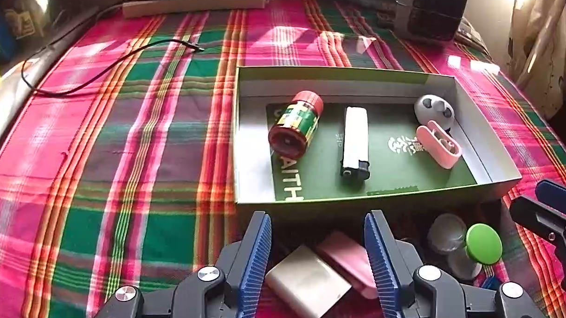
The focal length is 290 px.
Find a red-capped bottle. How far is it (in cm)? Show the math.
Location: (296, 123)
Endpoints: (280, 113), (312, 135)
Span in pixels = sqrt((312 - 280)^2 + (135 - 113)^2) = 39 px
Actual span: about 2.9 cm
Depth = focal length * actual span / span in pixels = 290 * 2.9 / 39 = 21.6 cm
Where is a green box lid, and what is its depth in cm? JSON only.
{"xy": [488, 171], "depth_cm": 25.4}
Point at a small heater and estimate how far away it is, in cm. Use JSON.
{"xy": [432, 2], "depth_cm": 38.6}
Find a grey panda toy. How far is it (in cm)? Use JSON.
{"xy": [434, 109], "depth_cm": 27.5}
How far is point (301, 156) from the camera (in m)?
0.230
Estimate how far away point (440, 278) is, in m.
0.073
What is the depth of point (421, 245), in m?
0.193
